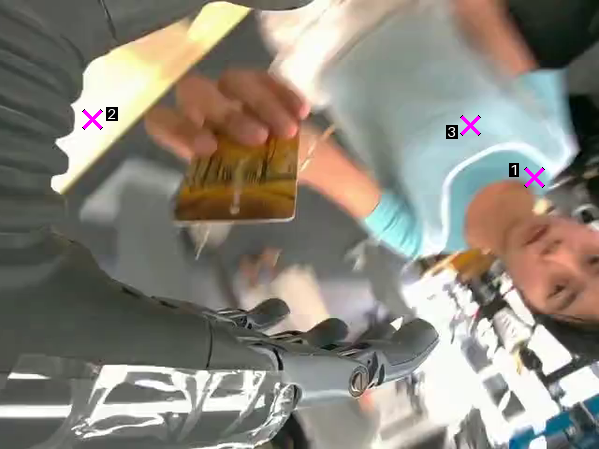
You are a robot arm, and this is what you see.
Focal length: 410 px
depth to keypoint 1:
0.642 metres
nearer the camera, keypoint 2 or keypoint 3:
Keypoint 2
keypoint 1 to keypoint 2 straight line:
0.663 metres
